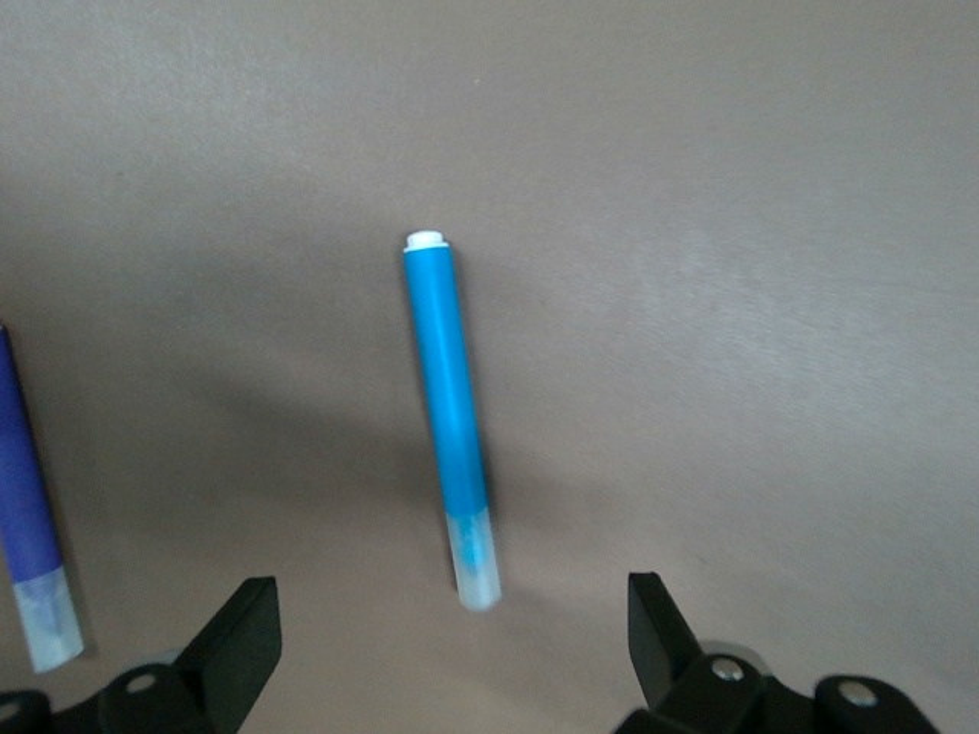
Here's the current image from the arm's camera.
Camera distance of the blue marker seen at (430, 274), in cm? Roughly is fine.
Approximately 18 cm.
